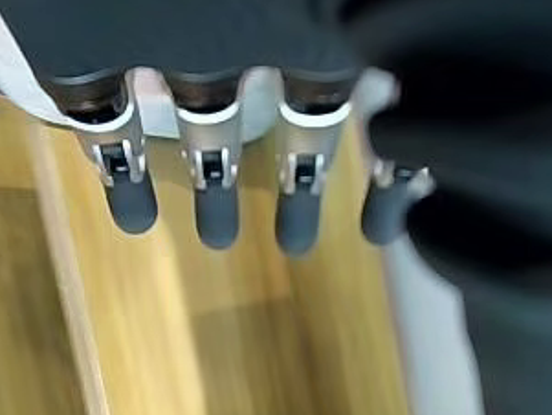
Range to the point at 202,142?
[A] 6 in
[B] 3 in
[A]
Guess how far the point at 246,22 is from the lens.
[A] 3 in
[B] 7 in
[A]
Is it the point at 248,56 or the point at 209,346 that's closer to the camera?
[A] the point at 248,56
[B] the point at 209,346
[A]
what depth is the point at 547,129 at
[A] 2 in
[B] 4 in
[A]
